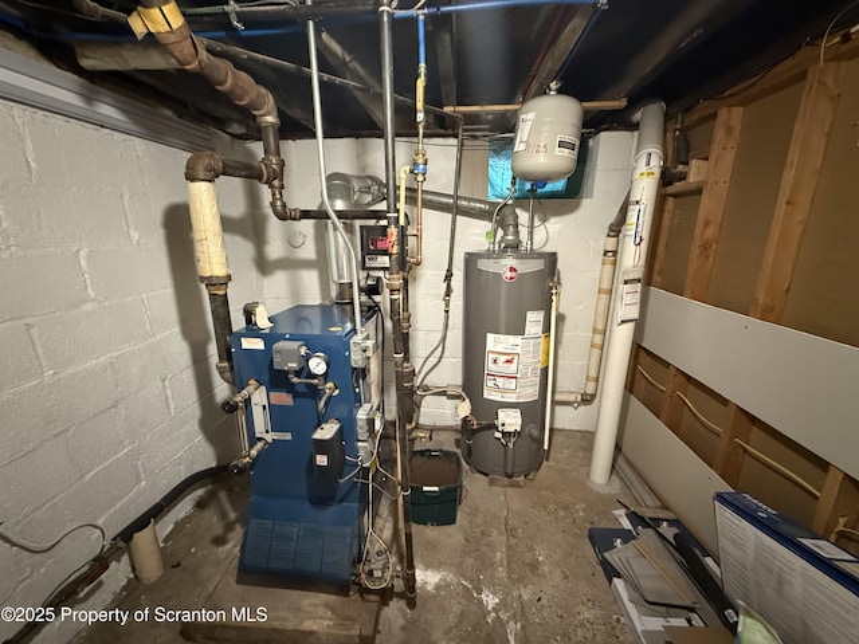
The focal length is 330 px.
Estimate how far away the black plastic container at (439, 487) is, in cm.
160.8
